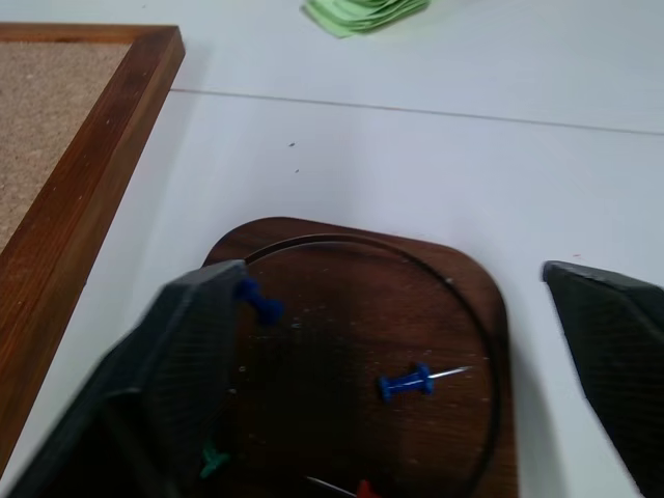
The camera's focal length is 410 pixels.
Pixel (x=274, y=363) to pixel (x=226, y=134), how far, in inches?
I get 4.6 inches.

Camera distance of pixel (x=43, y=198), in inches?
Somewhere near 5.9 inches.

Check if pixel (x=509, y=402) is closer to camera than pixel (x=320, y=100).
yep

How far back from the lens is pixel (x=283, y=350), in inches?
Close to 5.0 inches.

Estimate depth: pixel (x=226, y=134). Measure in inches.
That's 7.6 inches.

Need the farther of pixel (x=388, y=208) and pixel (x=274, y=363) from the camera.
My answer is pixel (x=388, y=208).

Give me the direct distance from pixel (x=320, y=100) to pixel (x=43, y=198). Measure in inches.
Best guess: 5.3 inches.

